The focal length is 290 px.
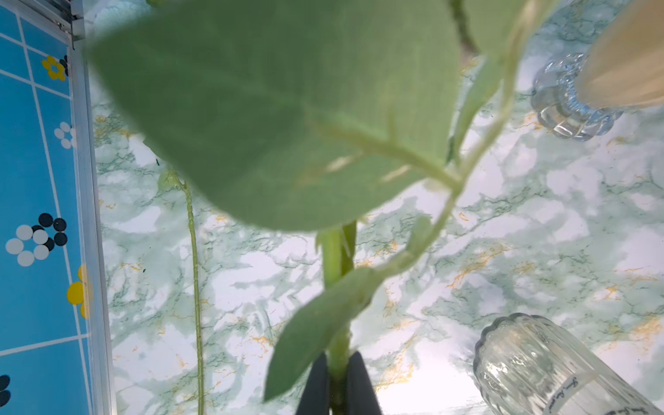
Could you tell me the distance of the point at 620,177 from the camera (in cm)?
32.0

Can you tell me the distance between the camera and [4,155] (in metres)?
0.34

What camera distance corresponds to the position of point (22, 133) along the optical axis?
1.181 ft

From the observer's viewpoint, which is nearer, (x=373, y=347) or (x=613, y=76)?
(x=613, y=76)

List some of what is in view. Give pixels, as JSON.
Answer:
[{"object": "mint-blue peony spray", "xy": [332, 254]}]

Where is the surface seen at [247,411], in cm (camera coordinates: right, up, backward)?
(-9.7, -21.8, -33.9)

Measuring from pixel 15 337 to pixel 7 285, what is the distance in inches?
2.18

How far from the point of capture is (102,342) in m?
0.37

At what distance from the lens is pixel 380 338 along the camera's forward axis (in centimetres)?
33.1

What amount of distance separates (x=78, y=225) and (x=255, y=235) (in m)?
0.27

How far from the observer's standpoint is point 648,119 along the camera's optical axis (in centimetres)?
32.0

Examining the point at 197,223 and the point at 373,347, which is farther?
the point at 197,223

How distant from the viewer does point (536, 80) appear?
332 millimetres

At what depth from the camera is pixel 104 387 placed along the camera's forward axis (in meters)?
0.37

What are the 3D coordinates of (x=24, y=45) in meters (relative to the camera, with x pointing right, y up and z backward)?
(-0.396, 0.195, -0.371)

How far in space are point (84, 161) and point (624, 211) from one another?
2.174ft

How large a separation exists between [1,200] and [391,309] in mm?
460

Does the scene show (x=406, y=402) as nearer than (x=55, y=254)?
Yes
